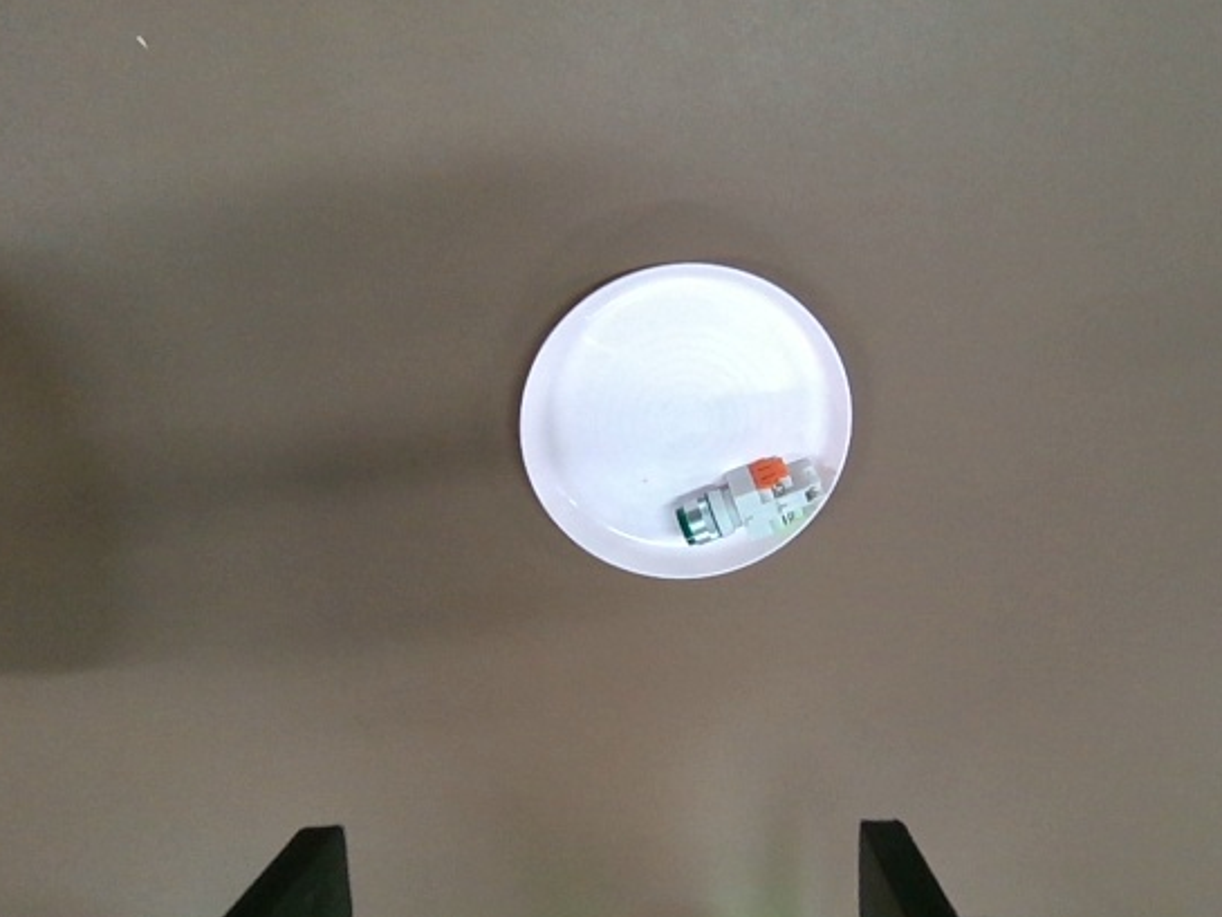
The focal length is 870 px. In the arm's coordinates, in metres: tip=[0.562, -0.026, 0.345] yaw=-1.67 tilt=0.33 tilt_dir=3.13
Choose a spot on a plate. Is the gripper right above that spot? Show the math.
Plate: pixel (689, 373)
Where the gripper would land: (616, 364)
Error right in the picture ≈ 0.040 m
Error up in the picture ≈ -0.006 m
Picture right, in the arm's axes = (cos(yaw), sin(yaw)) = (cos(-1.67), sin(-1.67)) = (-0.099, -0.995)
Picture up, in the arm's axes = (-sin(yaw), cos(yaw)) = (0.995, -0.099)
Move = error right * picture right + error up * picture up = 0.040 * (-0.099, -0.995) + (-0.006) * (0.995, -0.099) = (-0.010, -0.039) m
Goal = tip + move = (0.562, -0.026) + (-0.010, -0.039) = (0.552, -0.065) m
Length of the move = sqrt((-0.010)^2 + (-0.039)^2) = 0.040 m
Lined up (within 0.02 m)? 0.040 >= 0.02, so no
